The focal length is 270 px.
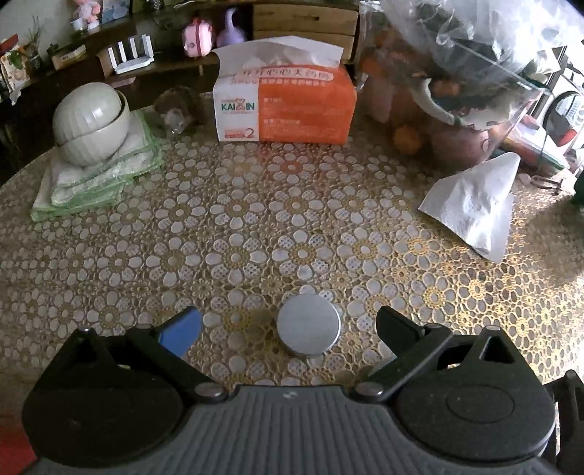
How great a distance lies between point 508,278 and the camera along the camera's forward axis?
7.79 inches

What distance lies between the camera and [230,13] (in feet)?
3.07

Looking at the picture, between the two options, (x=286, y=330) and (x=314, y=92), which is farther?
(x=314, y=92)

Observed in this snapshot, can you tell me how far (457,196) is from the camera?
22.0 centimetres

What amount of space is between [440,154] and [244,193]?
0.21 metres

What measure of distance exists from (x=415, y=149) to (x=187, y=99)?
25.7 cm

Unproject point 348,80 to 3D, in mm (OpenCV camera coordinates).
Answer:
(56, -153, 221)

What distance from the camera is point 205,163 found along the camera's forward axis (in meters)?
0.25

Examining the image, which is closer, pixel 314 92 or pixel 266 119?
pixel 314 92

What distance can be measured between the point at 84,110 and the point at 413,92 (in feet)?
1.05

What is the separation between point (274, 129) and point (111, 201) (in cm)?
17.1

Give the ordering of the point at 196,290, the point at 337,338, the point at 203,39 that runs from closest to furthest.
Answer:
the point at 337,338, the point at 196,290, the point at 203,39

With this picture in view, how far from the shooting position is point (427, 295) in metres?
0.19

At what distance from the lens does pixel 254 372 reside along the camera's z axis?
6.13 inches

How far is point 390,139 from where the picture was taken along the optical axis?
0.914ft

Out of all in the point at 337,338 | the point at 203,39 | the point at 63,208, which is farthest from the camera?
the point at 203,39

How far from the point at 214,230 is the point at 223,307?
0.06 meters

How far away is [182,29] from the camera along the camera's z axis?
1135mm

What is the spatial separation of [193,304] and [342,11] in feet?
4.57

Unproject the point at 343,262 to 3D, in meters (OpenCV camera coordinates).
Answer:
(0.040, 0.014, 0.200)

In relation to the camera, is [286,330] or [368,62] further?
[368,62]

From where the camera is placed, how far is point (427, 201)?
0.23 meters

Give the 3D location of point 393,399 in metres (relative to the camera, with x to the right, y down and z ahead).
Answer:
(0.026, 0.038, 0.056)
